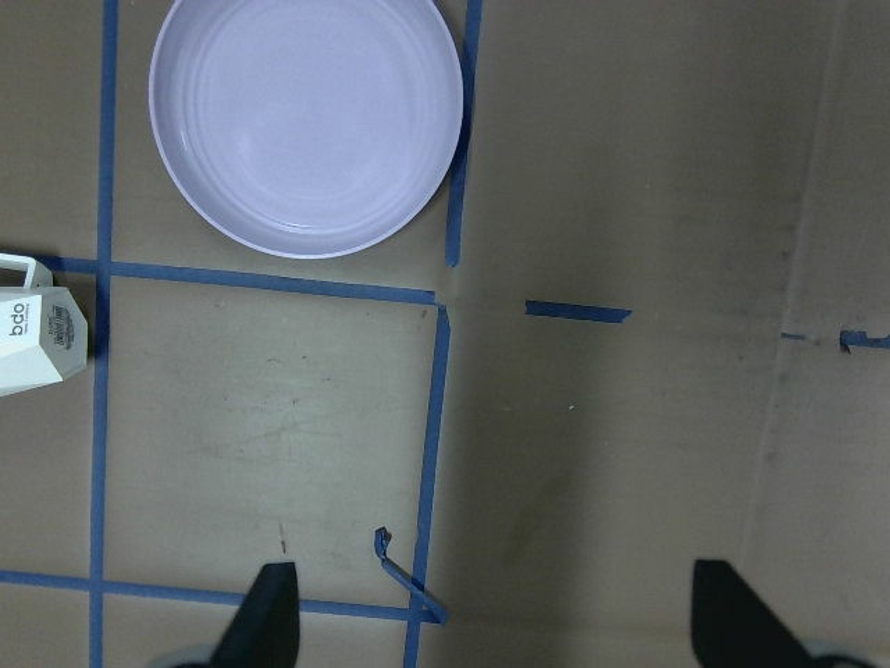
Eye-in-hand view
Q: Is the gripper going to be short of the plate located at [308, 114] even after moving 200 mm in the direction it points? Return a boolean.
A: true
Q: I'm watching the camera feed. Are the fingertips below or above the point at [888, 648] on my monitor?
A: above
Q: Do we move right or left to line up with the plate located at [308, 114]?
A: left
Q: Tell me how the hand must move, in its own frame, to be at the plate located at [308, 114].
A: left by 107 mm, up by 176 mm and forward by 289 mm
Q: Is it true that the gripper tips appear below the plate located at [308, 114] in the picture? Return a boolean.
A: true
